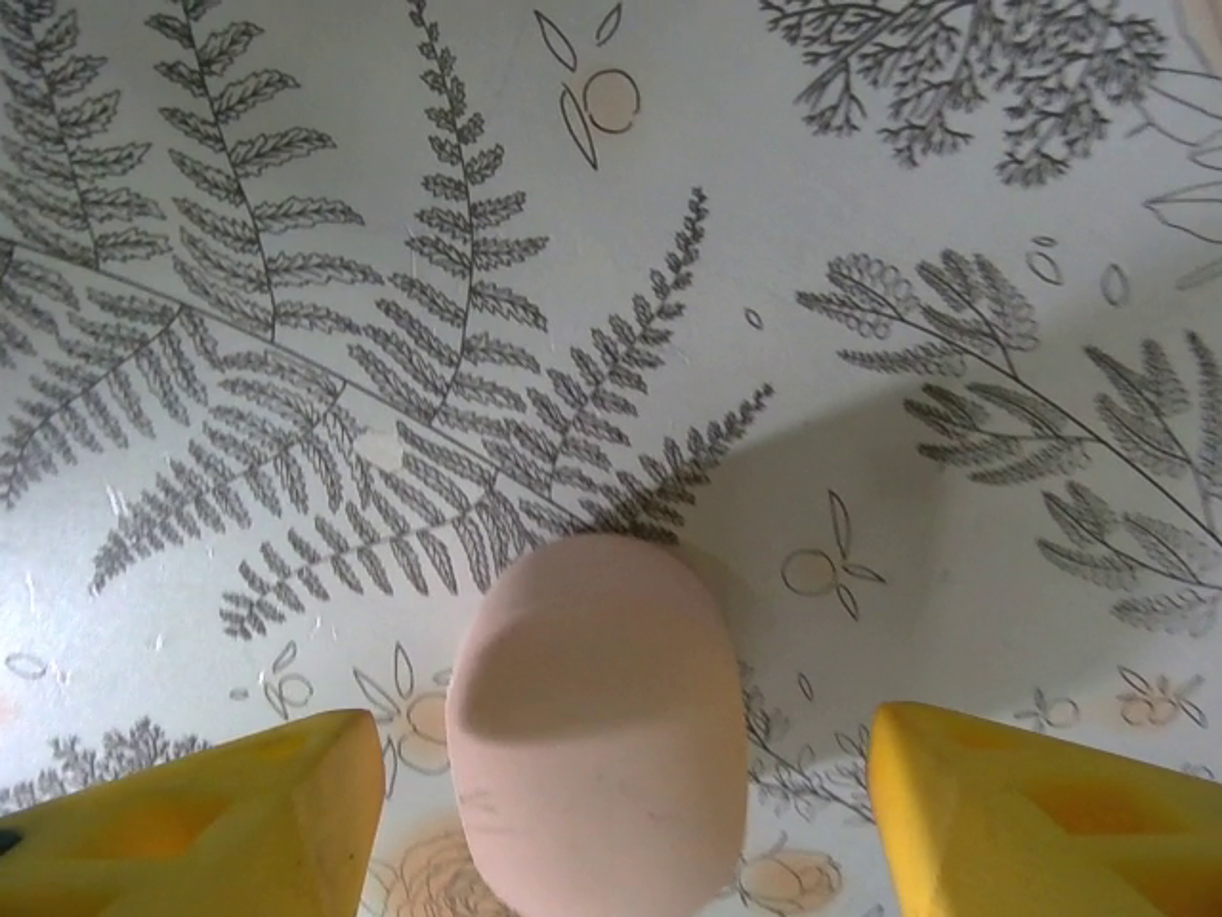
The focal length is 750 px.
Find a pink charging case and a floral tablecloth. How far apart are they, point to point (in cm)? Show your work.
Pink charging case: pixel (596, 711), depth ≈ 9.4 cm
Floral tablecloth: pixel (802, 230), depth ≈ 9.9 cm
Gap in the image plane ≈ 6.8 cm
Depth gap = 9.9 − 9.4 = 0.5 cm
Distance = √(gap in the image plane² + depth gap²) = √(6.8² + 0.5²) = 6.8 cm
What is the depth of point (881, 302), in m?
0.10
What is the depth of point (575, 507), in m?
0.11
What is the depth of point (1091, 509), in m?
0.11
